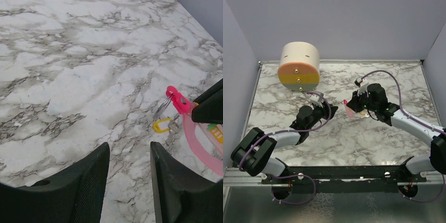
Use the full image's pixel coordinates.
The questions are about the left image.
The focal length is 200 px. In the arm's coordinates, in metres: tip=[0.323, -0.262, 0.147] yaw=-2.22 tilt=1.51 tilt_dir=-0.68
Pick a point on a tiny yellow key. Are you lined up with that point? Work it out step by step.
Tiny yellow key: at (161, 125)
Where the gripper would land, going straight down: (93, 193)
Error right in the image ≈ 0.107 m
Error up in the image ≈ 0.130 m
Image right, in the arm's axes = (cos(yaw), sin(yaw)) = (cos(-2.22), sin(-2.22)) = (-0.605, -0.797)
Image up, in the arm's axes = (-sin(yaw), cos(yaw)) = (0.797, -0.605)
Move = error right * image right + error up * image up = 0.107 * (-0.605, -0.797) + 0.130 * (0.797, -0.605) = (0.039, -0.164) m
Target = tip + move = (0.323, -0.262) + (0.039, -0.164) = (0.362, -0.426) m
Distance to move = sqrt(0.039^2 + (-0.164)^2) = 0.169 m
Lined up (within 0.02 m)? 0.169 >= 0.02, so no
